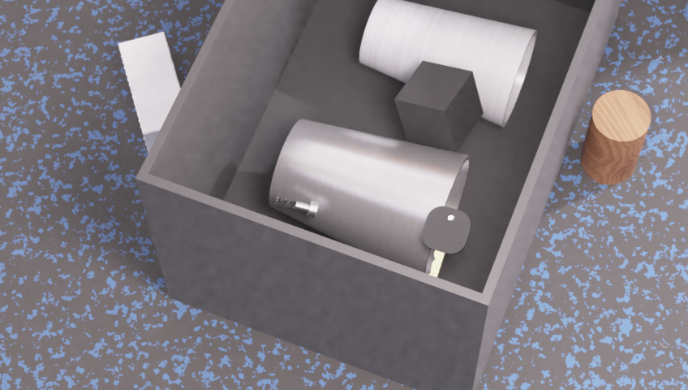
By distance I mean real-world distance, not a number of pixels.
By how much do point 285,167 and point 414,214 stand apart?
0.085 meters

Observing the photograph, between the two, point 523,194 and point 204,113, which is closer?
point 523,194

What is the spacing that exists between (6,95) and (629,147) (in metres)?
0.412

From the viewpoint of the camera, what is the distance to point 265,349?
1005 millimetres

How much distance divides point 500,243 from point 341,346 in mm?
130

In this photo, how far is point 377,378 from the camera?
3.267 feet

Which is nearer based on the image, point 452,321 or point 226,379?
point 452,321

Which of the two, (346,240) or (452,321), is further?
(346,240)

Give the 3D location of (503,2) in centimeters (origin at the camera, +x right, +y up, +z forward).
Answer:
(10.9, 13.1, 110.9)

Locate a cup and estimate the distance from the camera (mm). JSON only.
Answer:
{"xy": [453, 45], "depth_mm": 1024}

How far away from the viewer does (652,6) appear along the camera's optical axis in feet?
3.641

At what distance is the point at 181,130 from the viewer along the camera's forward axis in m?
0.900

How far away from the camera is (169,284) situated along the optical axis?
998 mm

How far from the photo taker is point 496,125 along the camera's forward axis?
1068 millimetres

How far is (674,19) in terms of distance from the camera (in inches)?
43.50

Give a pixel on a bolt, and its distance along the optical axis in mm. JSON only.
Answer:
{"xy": [299, 205], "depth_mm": 971}

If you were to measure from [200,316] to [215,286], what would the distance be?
5.3 centimetres

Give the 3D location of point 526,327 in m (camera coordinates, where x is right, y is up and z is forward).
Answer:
(0.114, -0.082, 1.009)

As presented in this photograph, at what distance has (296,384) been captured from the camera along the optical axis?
995 mm
